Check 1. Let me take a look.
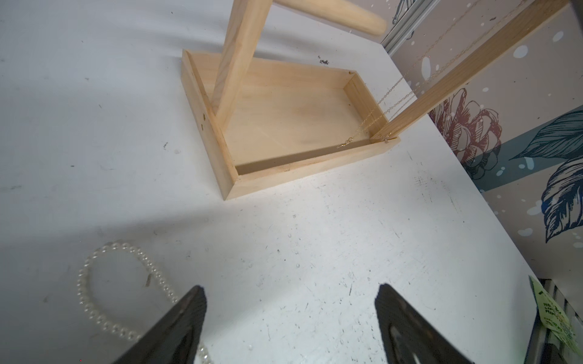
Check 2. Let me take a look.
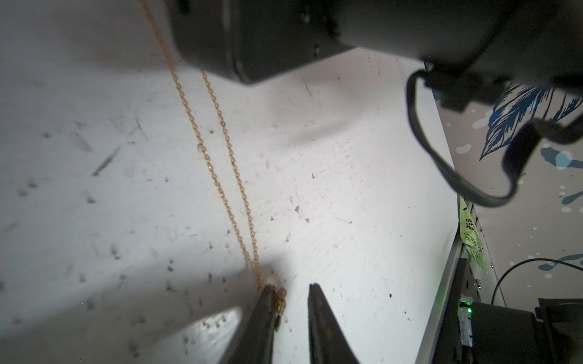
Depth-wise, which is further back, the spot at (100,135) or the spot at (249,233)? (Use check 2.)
The spot at (249,233).
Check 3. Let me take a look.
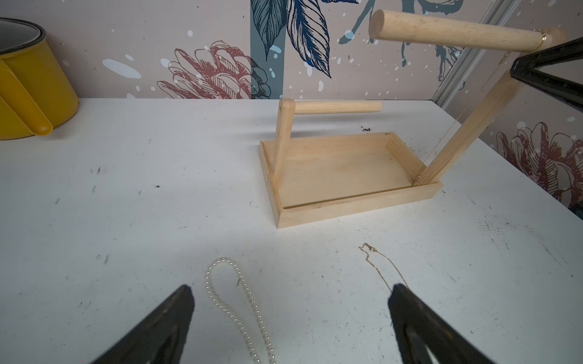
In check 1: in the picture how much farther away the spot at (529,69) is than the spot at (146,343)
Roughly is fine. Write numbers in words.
Thirty-eight centimetres.
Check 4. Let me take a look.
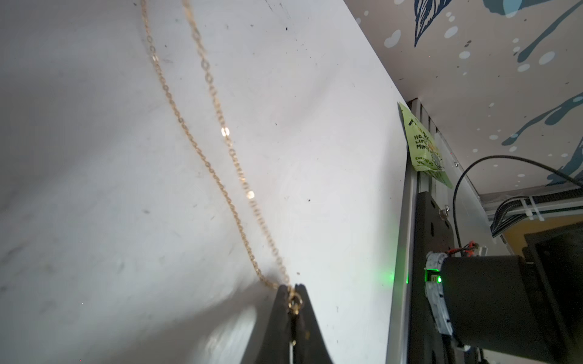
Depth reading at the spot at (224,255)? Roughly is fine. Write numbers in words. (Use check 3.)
Twenty-seven centimetres.
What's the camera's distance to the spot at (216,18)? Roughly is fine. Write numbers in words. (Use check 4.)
Twelve centimetres.
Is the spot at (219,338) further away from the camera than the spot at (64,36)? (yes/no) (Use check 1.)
No.
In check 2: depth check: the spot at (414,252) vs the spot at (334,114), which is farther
The spot at (414,252).
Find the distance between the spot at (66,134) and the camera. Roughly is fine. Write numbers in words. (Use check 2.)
Six centimetres.
